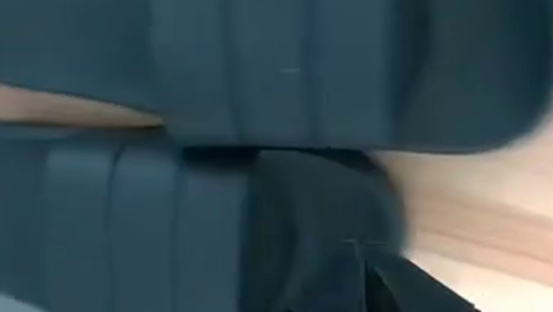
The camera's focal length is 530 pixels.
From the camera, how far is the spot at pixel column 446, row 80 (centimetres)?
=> That's 16.9 centimetres.
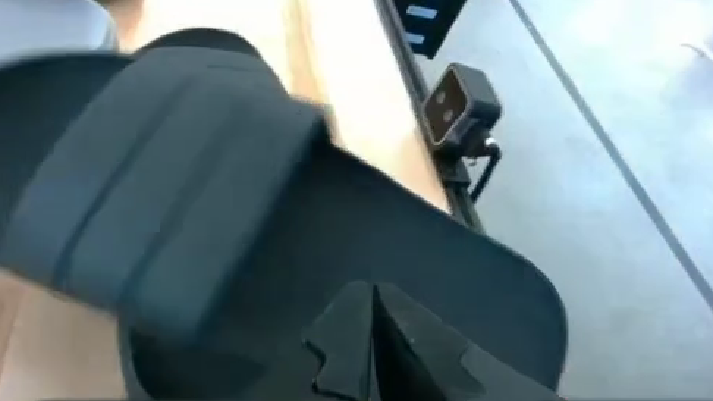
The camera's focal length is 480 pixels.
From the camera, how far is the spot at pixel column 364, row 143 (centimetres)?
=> That's 32.9 centimetres.
